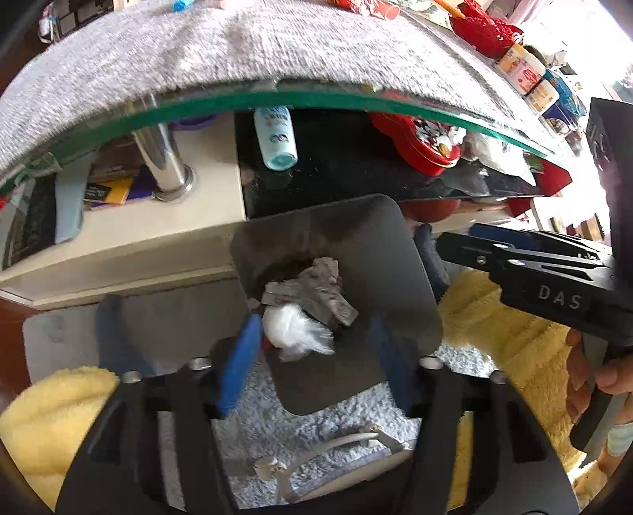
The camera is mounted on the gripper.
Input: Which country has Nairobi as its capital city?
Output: Kenya
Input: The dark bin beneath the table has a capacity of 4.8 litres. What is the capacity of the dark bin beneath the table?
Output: The dark bin has a capacity of 4.8 litres.
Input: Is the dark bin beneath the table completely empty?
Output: No, the bin contains some crumpled items.
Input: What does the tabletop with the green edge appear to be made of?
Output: The tabletop appears to be made of glass.
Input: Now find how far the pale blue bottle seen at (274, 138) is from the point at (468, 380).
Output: around 27.0 cm
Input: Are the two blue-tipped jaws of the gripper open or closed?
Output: Open
